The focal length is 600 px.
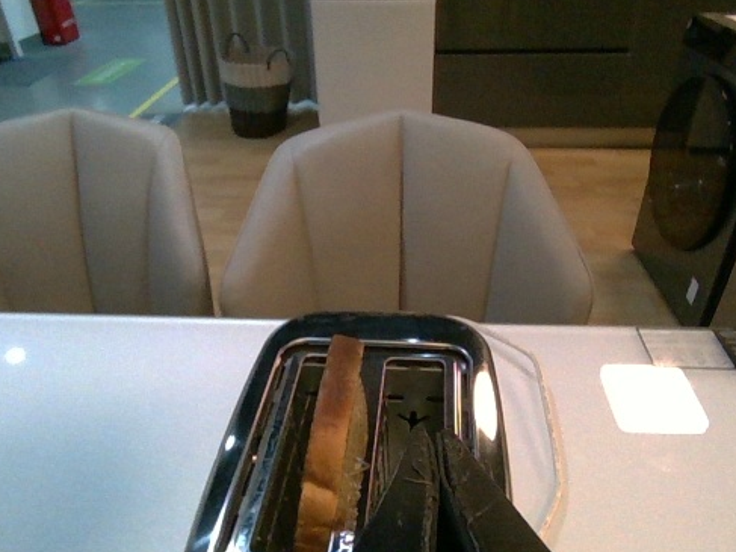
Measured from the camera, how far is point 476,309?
2.970 ft

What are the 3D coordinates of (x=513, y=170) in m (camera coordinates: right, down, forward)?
(0.206, -0.149, 0.859)

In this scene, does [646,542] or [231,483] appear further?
[646,542]

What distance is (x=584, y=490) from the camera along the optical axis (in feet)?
1.711

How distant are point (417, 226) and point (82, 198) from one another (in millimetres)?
518

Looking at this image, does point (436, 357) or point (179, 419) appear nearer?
point (436, 357)

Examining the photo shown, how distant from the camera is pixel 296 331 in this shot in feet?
1.345

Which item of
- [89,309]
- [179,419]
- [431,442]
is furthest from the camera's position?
[89,309]

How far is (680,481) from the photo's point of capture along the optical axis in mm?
529

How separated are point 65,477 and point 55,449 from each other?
42 mm

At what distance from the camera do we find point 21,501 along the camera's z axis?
0.529 metres

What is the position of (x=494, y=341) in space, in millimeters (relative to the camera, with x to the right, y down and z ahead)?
(151, 78, 710)

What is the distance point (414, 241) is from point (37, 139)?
0.586m

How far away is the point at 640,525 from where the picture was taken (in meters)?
0.490

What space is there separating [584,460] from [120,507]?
424 mm

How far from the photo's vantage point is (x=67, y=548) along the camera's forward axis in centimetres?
48.8

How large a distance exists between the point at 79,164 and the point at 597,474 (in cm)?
83.8

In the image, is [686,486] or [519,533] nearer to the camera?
[519,533]

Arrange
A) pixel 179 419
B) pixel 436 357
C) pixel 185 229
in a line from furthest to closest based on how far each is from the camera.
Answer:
pixel 185 229 > pixel 179 419 > pixel 436 357

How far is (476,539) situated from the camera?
0.070 metres

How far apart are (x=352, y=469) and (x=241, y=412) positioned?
84 mm

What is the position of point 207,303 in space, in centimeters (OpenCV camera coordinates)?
(-22.8, 4.0, 86.5)

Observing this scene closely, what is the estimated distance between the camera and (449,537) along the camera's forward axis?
0.079m
